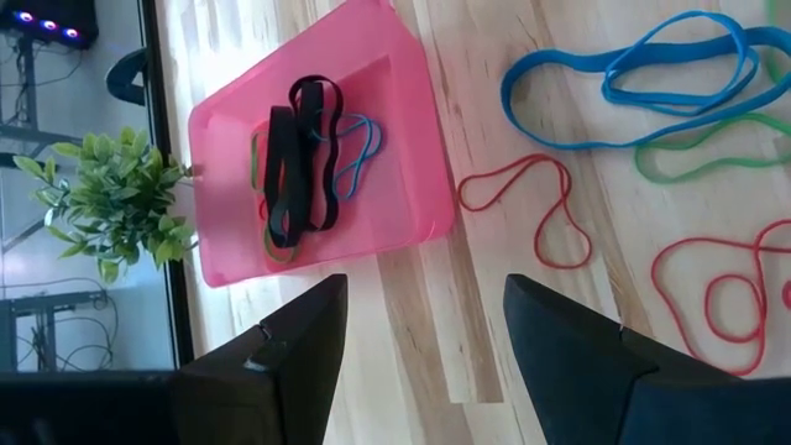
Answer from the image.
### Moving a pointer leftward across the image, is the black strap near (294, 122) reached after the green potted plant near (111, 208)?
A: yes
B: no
B

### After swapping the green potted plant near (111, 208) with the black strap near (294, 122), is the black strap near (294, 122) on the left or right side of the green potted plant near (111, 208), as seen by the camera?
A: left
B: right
A

